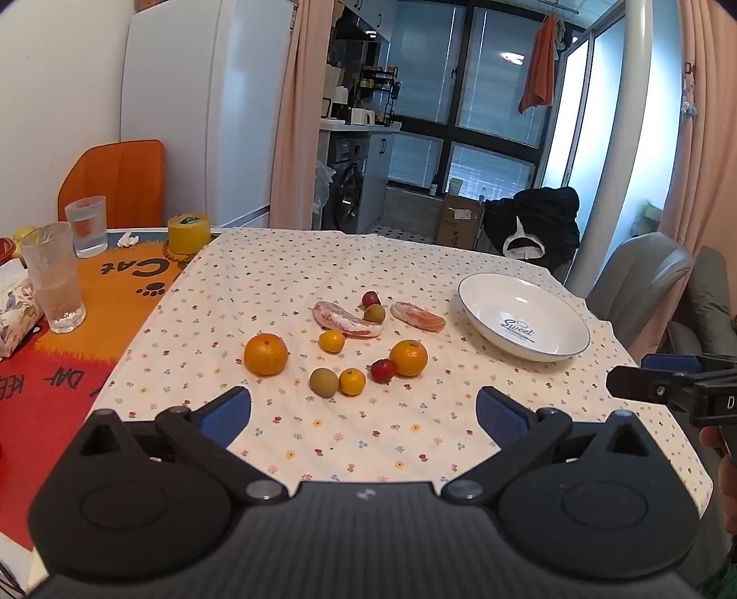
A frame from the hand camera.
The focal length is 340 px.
Q: Were the cloth at (x=252, y=281) exchanged with an item placed at the very middle of the picture, in which direction, left or right, would the item be carried?
A: Left.
Q: Which half of the photo could you skip when looking for the part of the cloth at (x=252, y=281), left or right?
A: Right.
